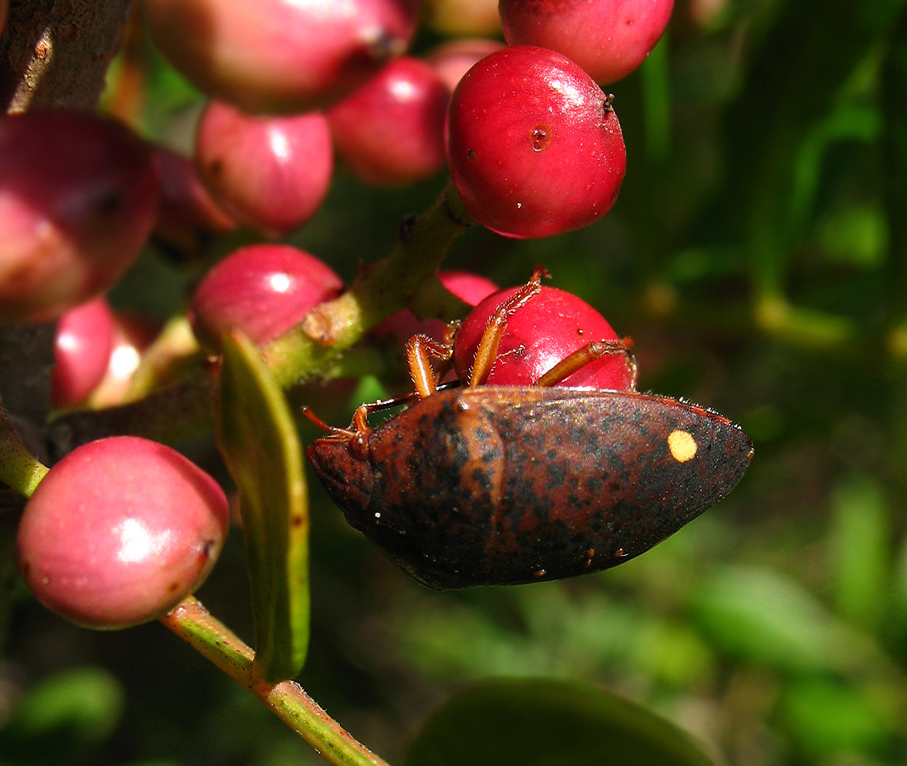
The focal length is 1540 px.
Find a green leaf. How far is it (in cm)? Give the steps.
Location: (269, 505)
Edges: (242, 336), (290, 676)
Size in pixels = √((290 − 242)² + (676 − 336)²) = 343 px
Real size ≈ 1.2 cm
Depth = focal length × real size / size in pixels = 1540 × 1.2 / 343 = 5.4 cm
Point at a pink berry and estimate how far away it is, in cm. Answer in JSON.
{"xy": [119, 532], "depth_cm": 5.8}
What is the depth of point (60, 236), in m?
0.06
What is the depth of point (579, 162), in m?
0.06
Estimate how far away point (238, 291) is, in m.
0.07
